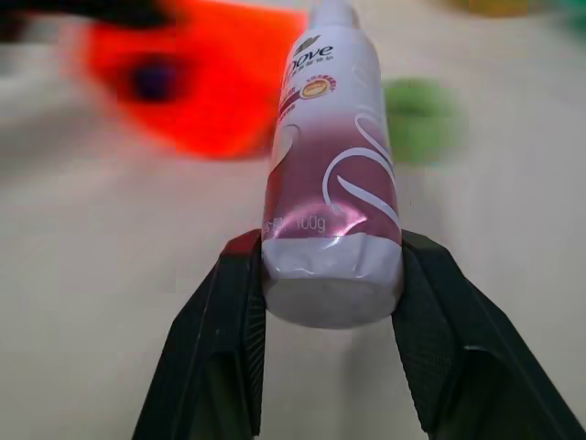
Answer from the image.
Q: Is the point at (349, 99) located more distant from the camera compared to the white tube at (331, 174)?
A: yes
Q: How much distance separates the camera from the point at (290, 142)? Use m. Number only.
A: 0.101
Q: Is the point at (323, 79) more in the foreground than the point at (299, 276)?
A: no
Q: What's the 3D distance the white tube at (331, 174) to the point at (284, 178)? Use m. Number only.
A: 0.013
Q: From this vantage point, how far off is the point at (414, 316)? Use m. Number only.
A: 0.073
Q: What distance is the point at (284, 178) from the camera at? Use m. Number only.
A: 0.092
Q: Estimate the real-world distance between the point at (299, 276) and the point at (414, 316). Use m. Number only.
A: 0.025
